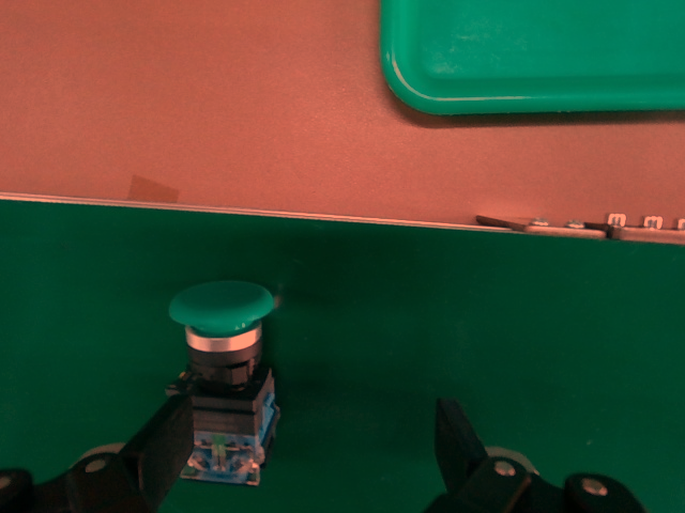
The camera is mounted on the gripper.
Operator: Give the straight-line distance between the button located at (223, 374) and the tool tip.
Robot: 39 millimeters
